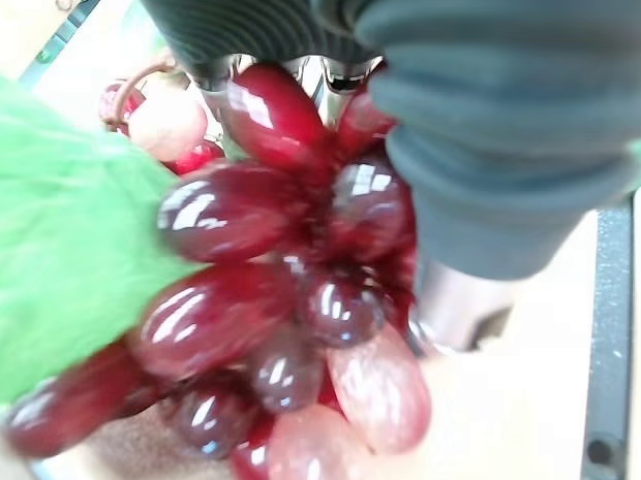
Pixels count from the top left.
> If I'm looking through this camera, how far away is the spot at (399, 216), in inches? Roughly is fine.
3 in
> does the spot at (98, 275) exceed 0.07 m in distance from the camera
yes
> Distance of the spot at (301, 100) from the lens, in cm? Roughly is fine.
9 cm
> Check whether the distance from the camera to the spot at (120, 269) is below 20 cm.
yes
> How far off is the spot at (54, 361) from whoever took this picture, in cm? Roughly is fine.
9 cm
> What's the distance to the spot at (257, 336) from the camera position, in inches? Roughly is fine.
3 in
